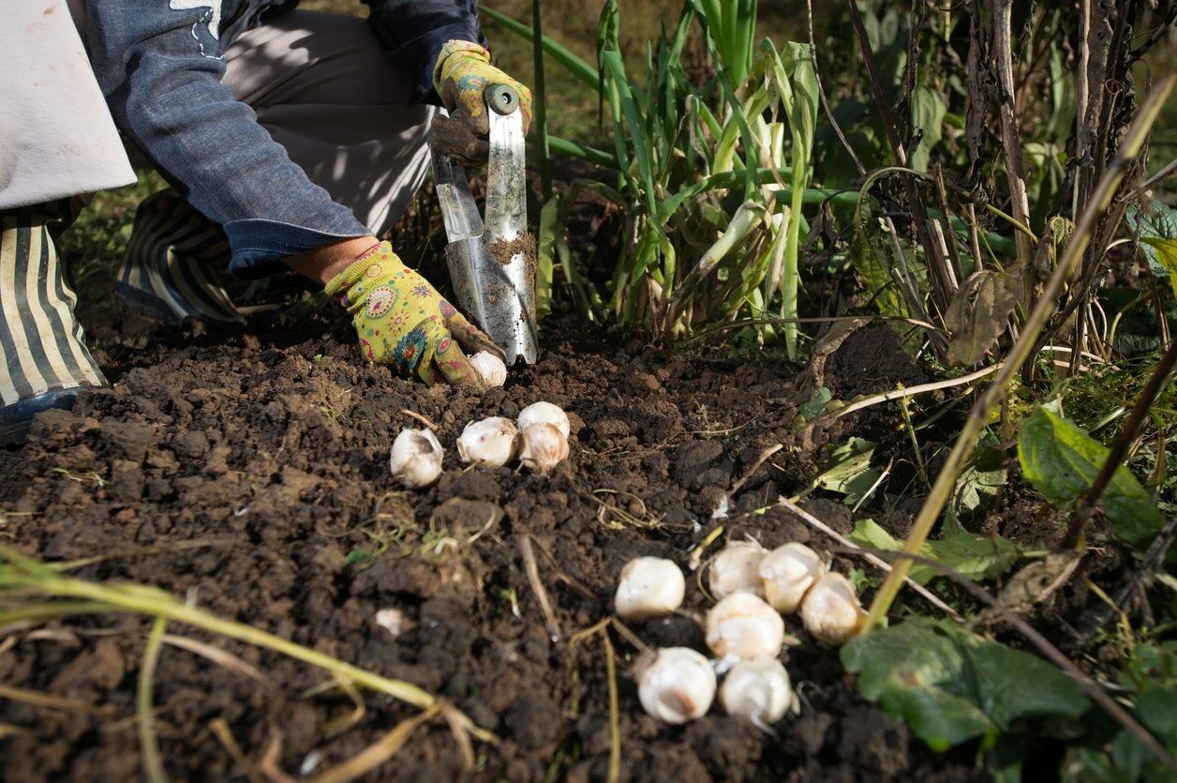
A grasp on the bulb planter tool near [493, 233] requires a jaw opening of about 60mm.
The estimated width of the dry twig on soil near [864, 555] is 4mm.
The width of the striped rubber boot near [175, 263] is 110mm.
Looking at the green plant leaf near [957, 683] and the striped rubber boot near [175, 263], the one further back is the striped rubber boot.
